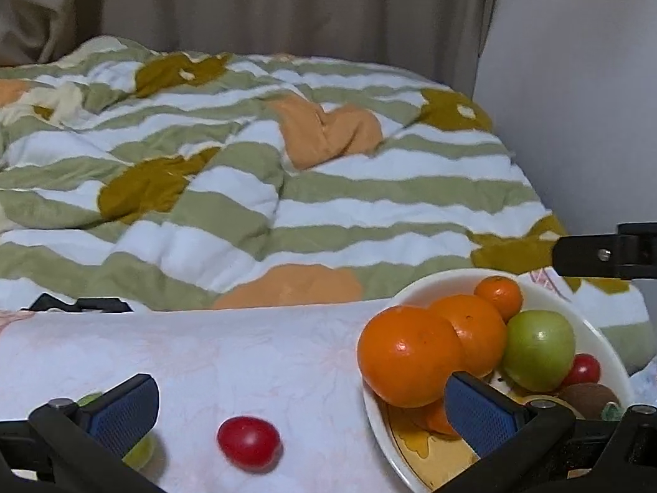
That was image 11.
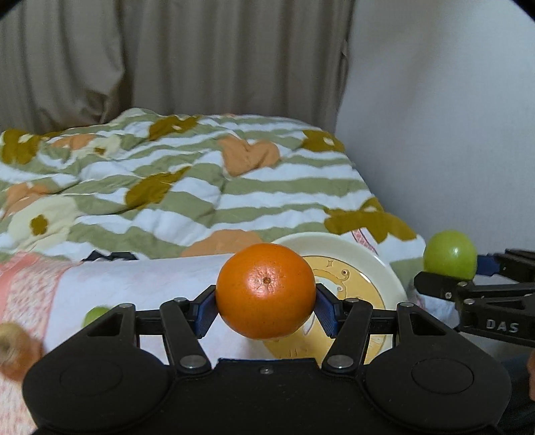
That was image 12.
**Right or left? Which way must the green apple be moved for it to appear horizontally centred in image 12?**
left

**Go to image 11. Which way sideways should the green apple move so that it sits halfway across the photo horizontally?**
left

